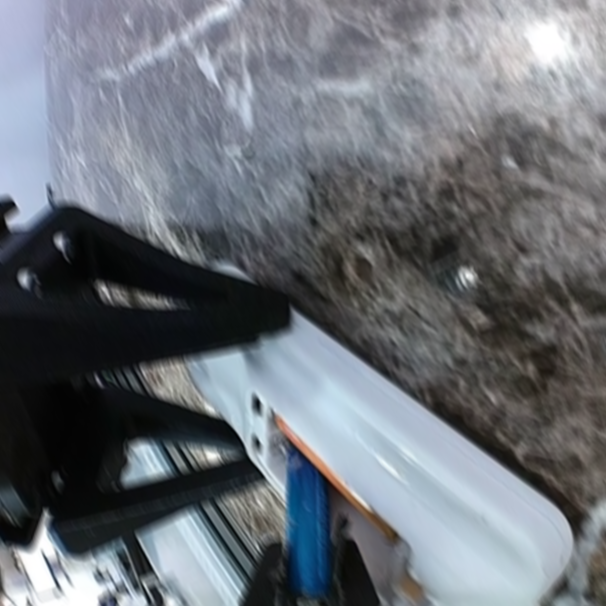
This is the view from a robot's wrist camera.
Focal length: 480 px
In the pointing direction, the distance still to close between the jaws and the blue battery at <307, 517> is 0.009 metres.
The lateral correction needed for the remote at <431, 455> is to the right.
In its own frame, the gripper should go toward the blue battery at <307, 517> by 0.000 metres left and 0.004 metres up.
